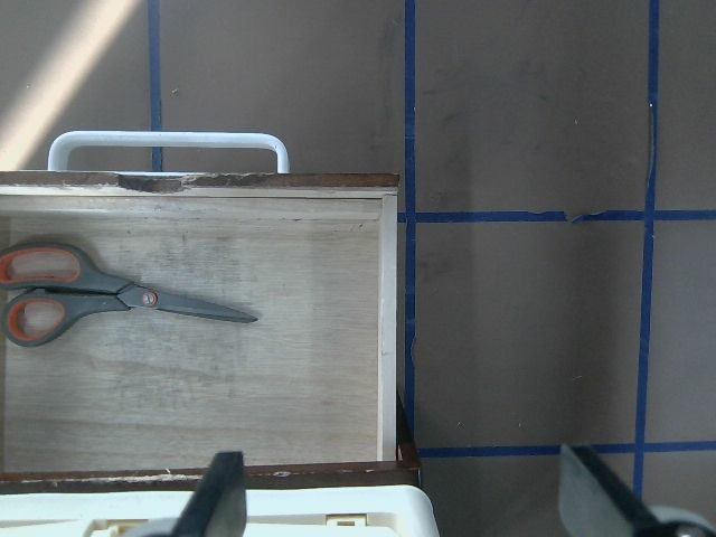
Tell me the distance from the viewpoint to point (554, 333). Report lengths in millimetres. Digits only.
516
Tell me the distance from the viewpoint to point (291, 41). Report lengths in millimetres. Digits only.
487
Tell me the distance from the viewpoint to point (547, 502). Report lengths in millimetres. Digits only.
530
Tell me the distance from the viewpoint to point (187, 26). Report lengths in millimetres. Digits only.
484
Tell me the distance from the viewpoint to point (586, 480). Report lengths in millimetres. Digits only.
128
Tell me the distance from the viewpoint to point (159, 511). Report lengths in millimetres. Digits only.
287
